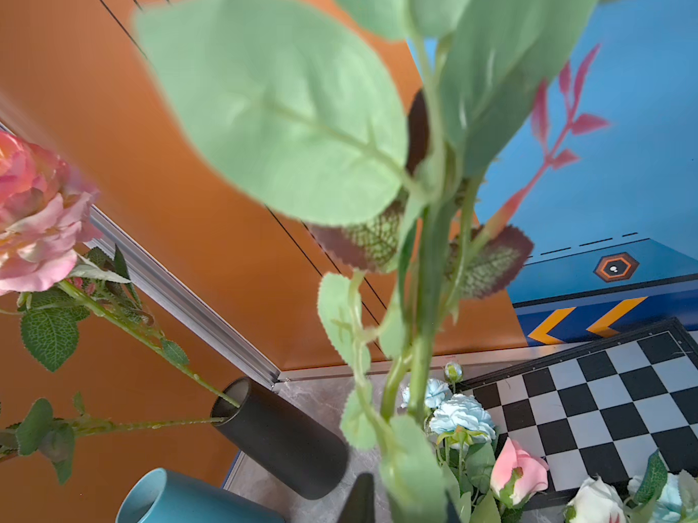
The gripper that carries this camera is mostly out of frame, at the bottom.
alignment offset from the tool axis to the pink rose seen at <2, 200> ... 18 centimetres to the left, 5 centimetres up.
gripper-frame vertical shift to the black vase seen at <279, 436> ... 28 centimetres down.
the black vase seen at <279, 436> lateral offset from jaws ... 16 centimetres to the left.
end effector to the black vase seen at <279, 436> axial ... 28 centimetres.
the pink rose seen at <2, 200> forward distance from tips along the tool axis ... 9 centimetres.
